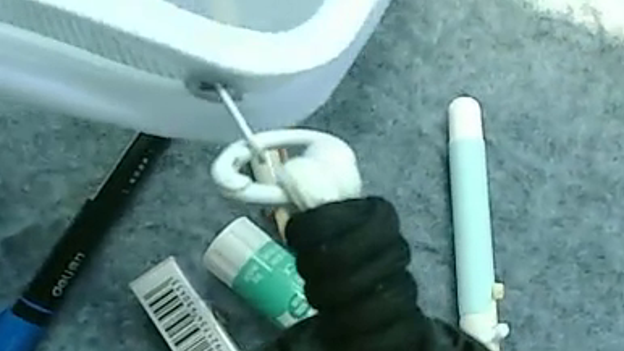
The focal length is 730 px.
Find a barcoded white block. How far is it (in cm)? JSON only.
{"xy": [186, 322], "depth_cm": 21.7}
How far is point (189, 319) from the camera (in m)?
0.218
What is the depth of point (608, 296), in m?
0.241
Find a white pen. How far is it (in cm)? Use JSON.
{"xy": [469, 217], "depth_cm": 23.5}
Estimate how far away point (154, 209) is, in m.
0.238
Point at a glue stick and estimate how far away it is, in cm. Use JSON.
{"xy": [261, 272], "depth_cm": 21.9}
